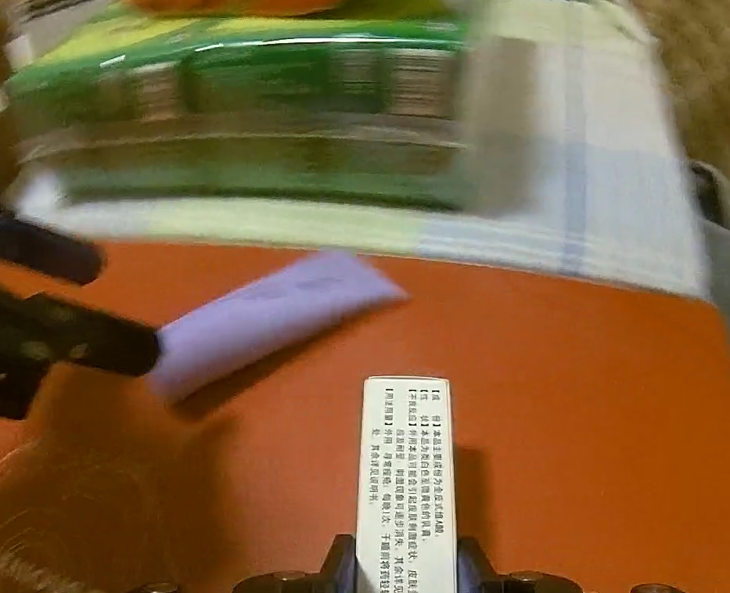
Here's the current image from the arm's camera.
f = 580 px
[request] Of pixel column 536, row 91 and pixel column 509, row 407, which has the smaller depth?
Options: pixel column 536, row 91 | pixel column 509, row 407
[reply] pixel column 509, row 407
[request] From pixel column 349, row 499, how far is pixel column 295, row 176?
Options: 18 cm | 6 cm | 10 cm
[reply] 18 cm
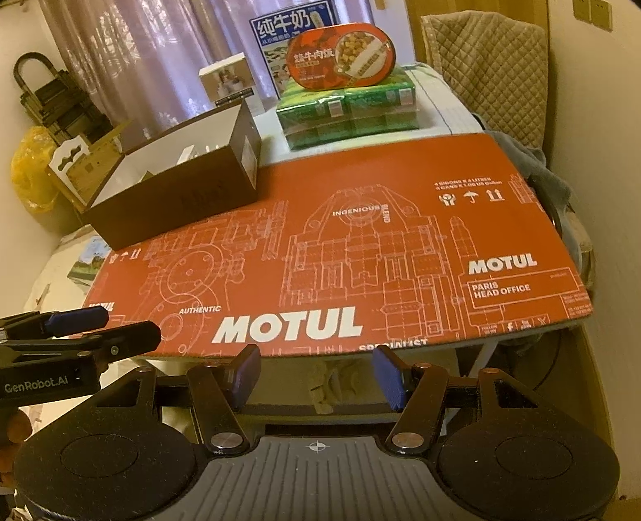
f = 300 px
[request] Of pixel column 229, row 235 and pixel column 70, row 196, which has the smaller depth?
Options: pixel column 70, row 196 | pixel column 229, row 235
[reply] pixel column 229, row 235
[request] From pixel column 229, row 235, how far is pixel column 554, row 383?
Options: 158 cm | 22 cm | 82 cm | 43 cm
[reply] 82 cm
